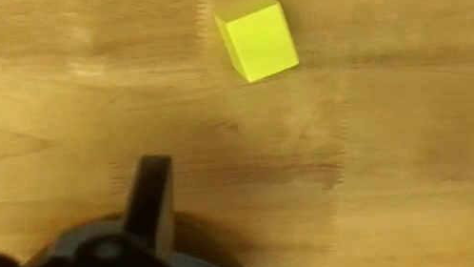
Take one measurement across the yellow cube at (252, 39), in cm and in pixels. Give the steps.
Physical span ≈ 3.2 cm
Edges: (227, 49), (286, 26)
Span in the image = √((286 − 227)² + (49 − 26)²) = 63 px
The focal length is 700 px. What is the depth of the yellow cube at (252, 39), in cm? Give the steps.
Distance = focal length × physical span ÷ span in the image = 700 × 3.2 ÷ 63 = 35.6 cm
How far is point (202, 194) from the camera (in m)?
0.410
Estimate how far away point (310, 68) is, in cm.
38.3
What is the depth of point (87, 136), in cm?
39.1
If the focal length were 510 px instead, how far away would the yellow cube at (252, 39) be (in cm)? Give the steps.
Distance = focal length × physical span ÷ span in the image = 510 × 3.2 ÷ 63 = 25.9 cm
